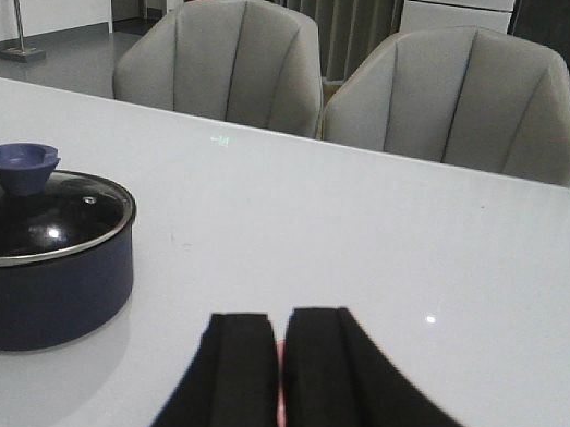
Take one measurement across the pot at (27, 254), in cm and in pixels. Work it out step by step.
Physical span ~ 16.6 cm
Edge pixels: (28, 144), (28, 349)
Apparent span = 349 - 144 = 205 px
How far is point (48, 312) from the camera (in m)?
0.41
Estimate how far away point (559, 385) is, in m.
0.43
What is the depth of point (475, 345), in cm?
46.2
